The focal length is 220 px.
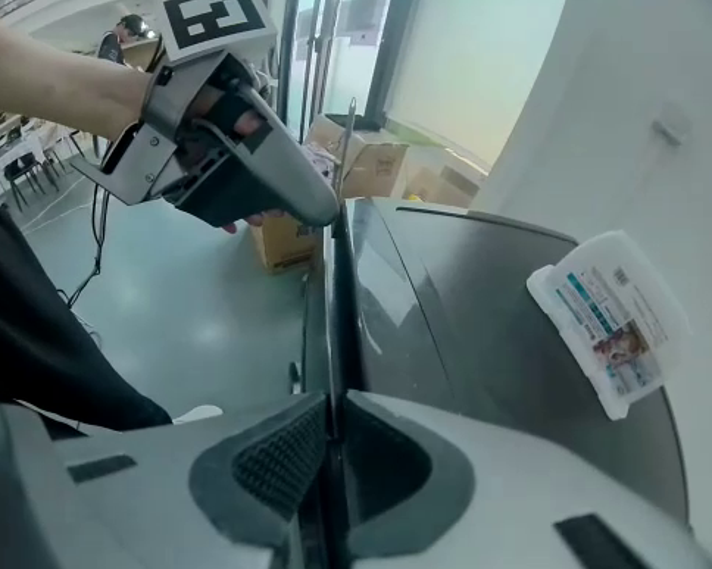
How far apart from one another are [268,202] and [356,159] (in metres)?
0.840

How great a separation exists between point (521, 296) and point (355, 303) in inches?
6.23

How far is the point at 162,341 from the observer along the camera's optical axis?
2.571 feet

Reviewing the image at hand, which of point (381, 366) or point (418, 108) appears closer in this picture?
point (381, 366)

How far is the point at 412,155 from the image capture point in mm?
1233

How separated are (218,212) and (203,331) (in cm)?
95.7

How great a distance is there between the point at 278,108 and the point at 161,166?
280.3 centimetres

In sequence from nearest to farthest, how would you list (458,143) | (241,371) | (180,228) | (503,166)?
(503,166), (241,371), (458,143), (180,228)

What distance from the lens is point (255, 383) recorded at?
814 mm

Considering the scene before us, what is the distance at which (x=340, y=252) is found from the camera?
17.3 centimetres

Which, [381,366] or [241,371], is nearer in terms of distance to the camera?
[381,366]

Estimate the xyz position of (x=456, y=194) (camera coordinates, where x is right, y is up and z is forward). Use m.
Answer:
(0.599, 0.527, 1.210)

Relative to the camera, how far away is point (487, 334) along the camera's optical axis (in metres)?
0.145

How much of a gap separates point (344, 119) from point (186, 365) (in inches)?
55.44

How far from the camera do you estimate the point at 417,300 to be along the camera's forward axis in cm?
15.1

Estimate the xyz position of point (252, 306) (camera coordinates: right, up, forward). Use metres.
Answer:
(-0.503, -0.108, 1.005)

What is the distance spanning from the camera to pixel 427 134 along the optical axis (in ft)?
3.473

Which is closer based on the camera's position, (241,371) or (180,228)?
(241,371)

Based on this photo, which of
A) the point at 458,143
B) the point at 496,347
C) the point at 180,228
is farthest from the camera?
the point at 180,228

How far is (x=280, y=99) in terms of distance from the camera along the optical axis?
1933 mm

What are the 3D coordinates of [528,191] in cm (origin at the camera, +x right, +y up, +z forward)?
(51.9, 27.3, 54.9)

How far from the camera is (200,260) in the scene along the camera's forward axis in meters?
1.076

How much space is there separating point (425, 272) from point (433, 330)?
50 mm
